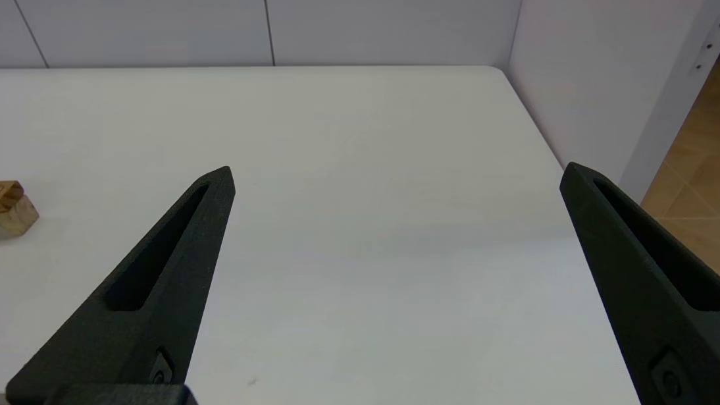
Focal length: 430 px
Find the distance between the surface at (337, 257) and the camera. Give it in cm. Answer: 35.7 cm.
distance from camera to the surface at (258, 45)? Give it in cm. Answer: 65.0 cm.
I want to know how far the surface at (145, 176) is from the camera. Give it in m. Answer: 0.451 m.
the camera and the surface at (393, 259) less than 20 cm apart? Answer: No.
